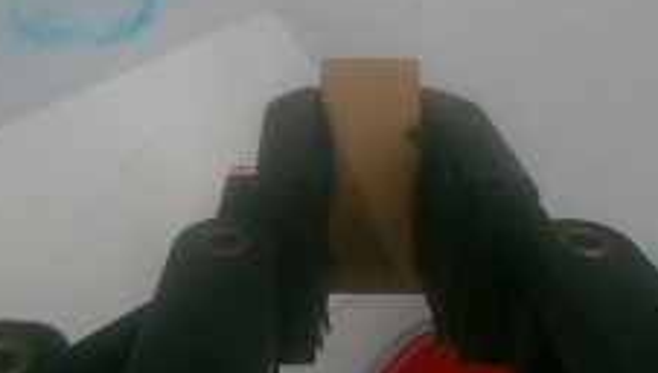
> Is the wooden stamp at column 371, row 170 less than 190 millimetres from the camera?
Yes
> Give the depth of the surface at column 48, row 257 relative to the camera. Report lengths in millimetres. Reply in plain English.
179 millimetres, roughly.
> which is deeper the surface at column 36, row 45 or the surface at column 615, row 278
Reply in plain English.
The surface at column 36, row 45 is more distant.
> In the actual world, the wooden stamp at column 371, row 170 is how far from the surface at column 414, row 45? Report lengths in millimetres. Reply in plain English.
They're about 138 millimetres apart.
> dist the surface at column 36, row 45 to the surface at column 519, row 301? Report lengths in millimetres. Reply in plain English.
~186 millimetres
> How long would a straight line from the surface at column 583, row 313 to the surface at column 48, row 257 be? Report lengths in millimetres. Reply in plain English.
It comes to 156 millimetres.
> is the surface at column 519, row 301 further away than 30 millimetres from cam
Yes
